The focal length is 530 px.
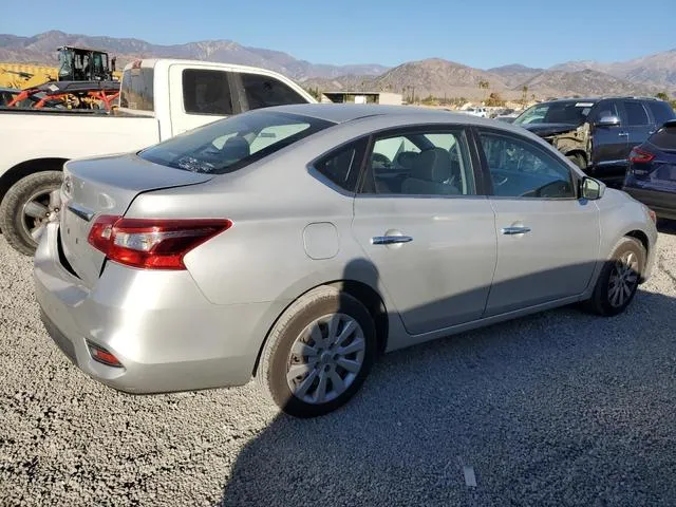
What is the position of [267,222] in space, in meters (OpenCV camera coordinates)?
(-0.32, -0.14, 2.45)

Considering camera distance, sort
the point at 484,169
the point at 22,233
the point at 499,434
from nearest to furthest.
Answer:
1. the point at 499,434
2. the point at 484,169
3. the point at 22,233

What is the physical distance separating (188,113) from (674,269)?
5.57 metres

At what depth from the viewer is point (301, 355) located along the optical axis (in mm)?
2678

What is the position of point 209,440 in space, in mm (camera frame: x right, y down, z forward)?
(-639, 934, 2637)

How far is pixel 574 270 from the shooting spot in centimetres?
386

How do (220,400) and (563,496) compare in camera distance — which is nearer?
(563,496)

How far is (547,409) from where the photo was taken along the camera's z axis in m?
3.04

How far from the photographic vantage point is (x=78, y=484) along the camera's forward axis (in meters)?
2.28

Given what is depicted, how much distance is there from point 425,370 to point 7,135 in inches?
166

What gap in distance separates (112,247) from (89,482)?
103 cm

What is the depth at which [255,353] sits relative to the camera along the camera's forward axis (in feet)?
8.29

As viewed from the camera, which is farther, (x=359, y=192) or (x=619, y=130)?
(x=619, y=130)

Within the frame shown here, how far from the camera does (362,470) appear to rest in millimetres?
2469

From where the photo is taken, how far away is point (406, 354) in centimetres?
363

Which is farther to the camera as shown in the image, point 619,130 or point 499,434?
point 619,130

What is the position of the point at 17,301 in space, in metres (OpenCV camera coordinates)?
(-2.50, 0.38, 4.13)

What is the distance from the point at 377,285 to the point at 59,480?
5.61 feet

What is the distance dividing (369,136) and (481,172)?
2.78 feet

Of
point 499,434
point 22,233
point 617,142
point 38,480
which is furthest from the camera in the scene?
point 617,142

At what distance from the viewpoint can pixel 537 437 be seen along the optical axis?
2.77 metres

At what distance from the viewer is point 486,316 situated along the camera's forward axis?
3.43 metres

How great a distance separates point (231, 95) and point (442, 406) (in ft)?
14.8
